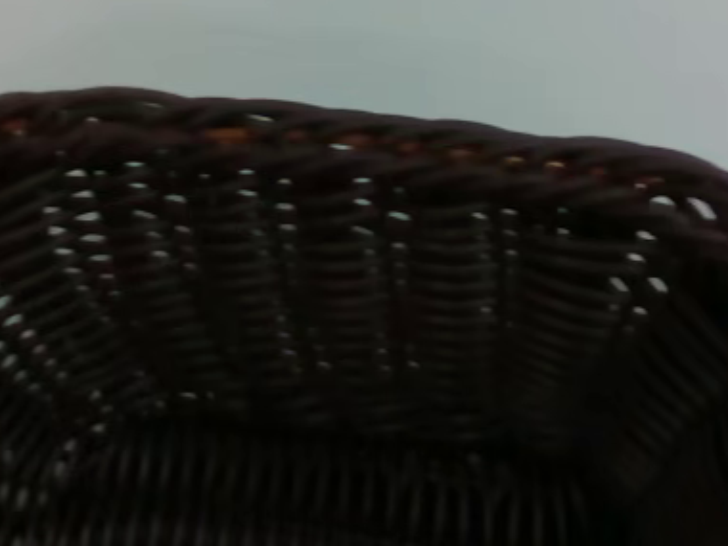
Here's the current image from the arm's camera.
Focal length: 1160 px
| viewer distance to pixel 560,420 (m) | 0.270 |
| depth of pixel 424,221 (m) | 0.223 |
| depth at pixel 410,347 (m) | 0.264 |
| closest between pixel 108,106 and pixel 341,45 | pixel 108,106 |
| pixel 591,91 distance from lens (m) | 0.339 |
